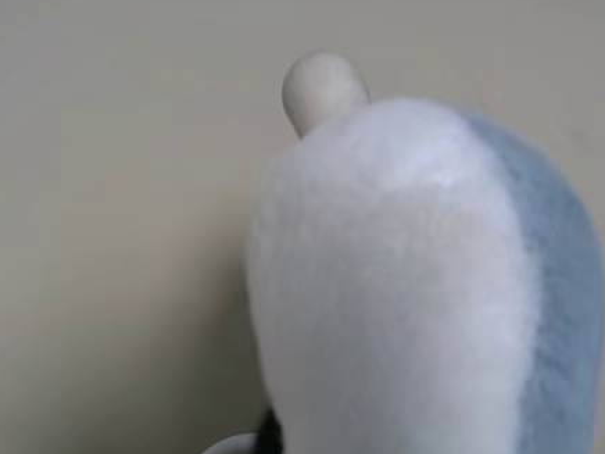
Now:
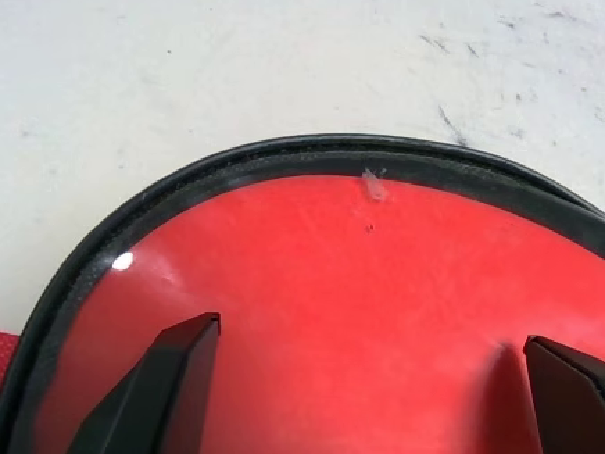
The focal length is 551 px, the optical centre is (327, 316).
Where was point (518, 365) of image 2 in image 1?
out of view
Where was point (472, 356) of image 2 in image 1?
out of view
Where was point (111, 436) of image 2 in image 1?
on the gripper
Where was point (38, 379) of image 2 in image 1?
out of view
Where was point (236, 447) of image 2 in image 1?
out of view
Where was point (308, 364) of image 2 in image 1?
out of view
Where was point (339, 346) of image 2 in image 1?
out of view
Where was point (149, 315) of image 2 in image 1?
out of view
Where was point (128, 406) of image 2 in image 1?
on the gripper
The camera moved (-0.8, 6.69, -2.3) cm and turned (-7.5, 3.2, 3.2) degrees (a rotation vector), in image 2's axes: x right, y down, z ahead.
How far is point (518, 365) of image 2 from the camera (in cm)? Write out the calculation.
Same point in image 1: out of view, so can't triangulate
Depth ≈ 14.7 cm
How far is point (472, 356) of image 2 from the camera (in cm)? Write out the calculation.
Same point in image 1: out of view, so can't triangulate
Depth ≈ 14.8 cm
